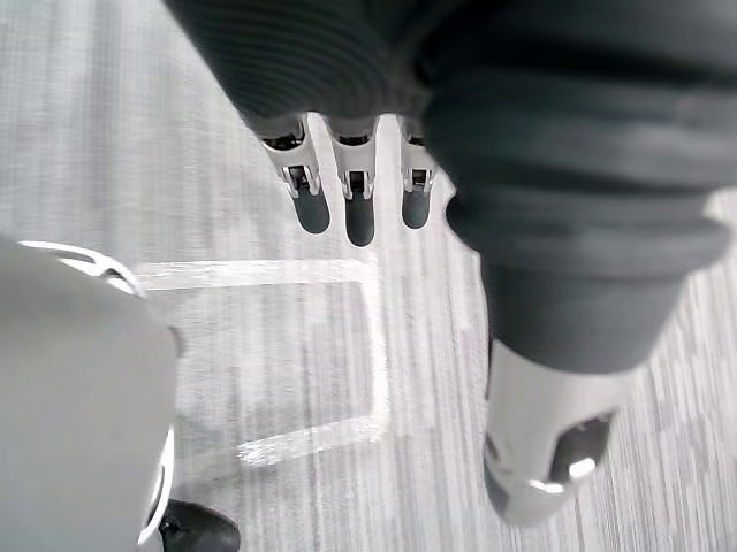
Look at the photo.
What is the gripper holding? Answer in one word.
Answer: Nothing
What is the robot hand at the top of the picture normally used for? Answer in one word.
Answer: Grasping
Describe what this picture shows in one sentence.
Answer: A dark and silver robot hand with its fingers pointing down is seen above a streaky grey floor with white lines on it, with a smooth grey object at the left edge.
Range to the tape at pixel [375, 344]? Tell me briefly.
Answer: The z-distance from the camera to the tape at pixel [375, 344] is 58.8 cm.
